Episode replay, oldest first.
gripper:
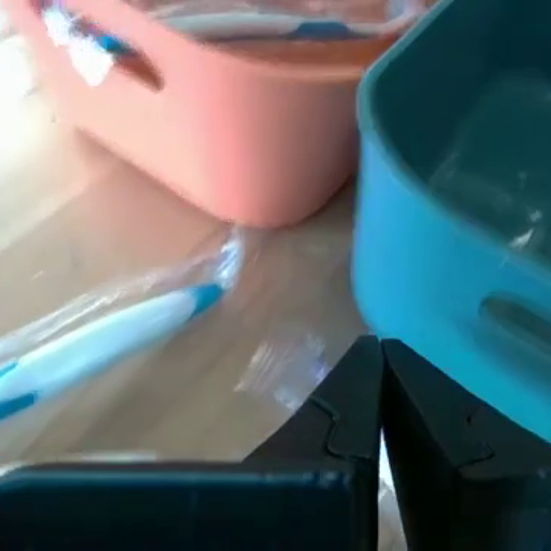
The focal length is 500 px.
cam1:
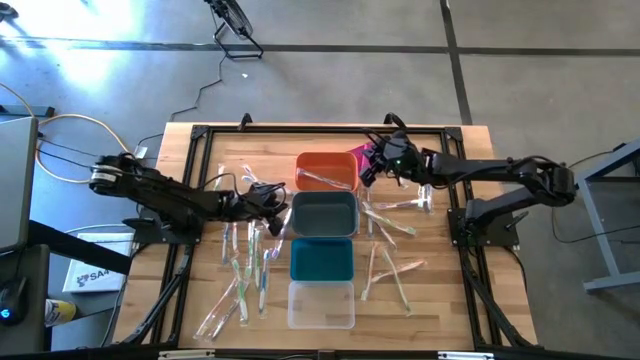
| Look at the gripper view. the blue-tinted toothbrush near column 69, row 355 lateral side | Left |
